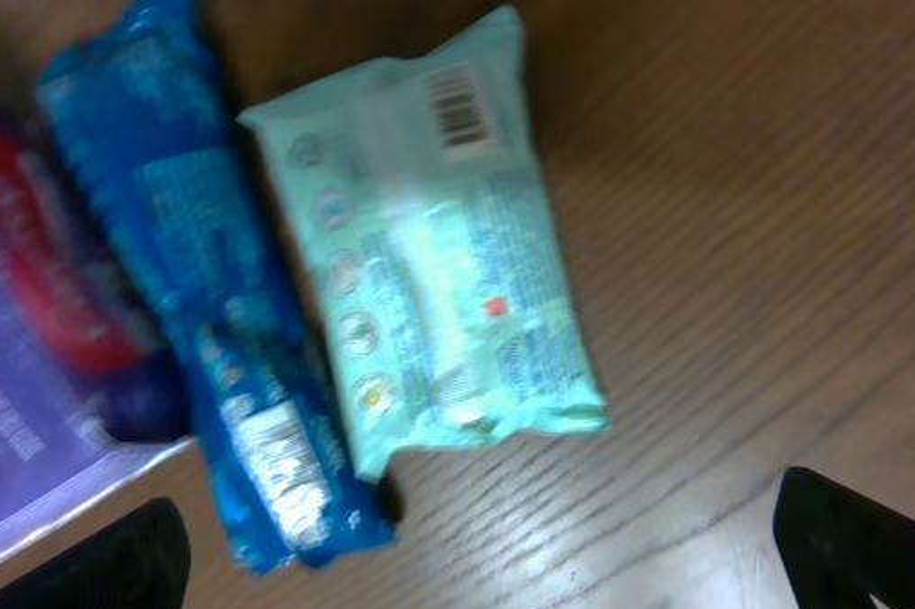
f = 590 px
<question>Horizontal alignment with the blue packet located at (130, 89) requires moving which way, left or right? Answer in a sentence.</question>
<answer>I'm going with left.</answer>
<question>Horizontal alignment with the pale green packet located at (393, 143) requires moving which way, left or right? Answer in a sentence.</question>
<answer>I'm going with left.</answer>
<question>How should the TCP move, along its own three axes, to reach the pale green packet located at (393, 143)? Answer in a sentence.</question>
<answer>The gripper should go 2.0 centimeters left, 4.8 centimeters up and 10.0 centimeters forward.</answer>
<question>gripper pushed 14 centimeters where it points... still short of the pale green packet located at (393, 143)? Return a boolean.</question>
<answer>false</answer>
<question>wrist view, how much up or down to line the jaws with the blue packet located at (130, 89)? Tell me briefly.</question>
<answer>A correction of 6.3 centimeters up.</answer>
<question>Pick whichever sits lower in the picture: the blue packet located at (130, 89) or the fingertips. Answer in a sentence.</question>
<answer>In the picture, the fingertips appear lower than the blue packet located at (130, 89).</answer>
